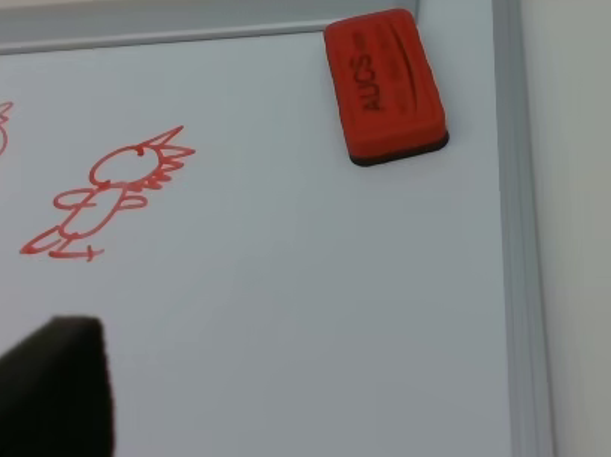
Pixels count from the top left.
Does the eraser measure less than 30 mm from side to side? (Y/N)

N

For this image, determine the depth of the eraser.

518 mm

